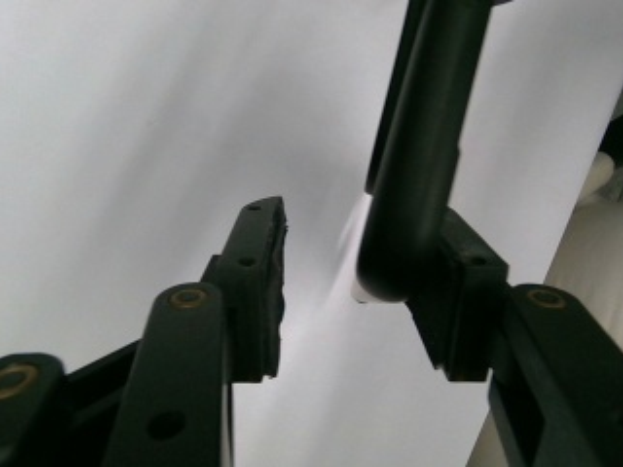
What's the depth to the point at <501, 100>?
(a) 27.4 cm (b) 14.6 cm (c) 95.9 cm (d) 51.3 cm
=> (a)
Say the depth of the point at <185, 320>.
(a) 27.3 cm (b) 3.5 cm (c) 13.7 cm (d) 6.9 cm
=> (d)
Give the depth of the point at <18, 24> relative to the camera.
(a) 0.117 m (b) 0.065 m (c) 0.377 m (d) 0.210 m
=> (d)
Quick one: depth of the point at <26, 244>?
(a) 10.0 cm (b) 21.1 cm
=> (b)
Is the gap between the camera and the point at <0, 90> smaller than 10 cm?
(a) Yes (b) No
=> (b)
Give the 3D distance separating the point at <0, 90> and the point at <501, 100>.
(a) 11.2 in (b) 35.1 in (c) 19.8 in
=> (a)
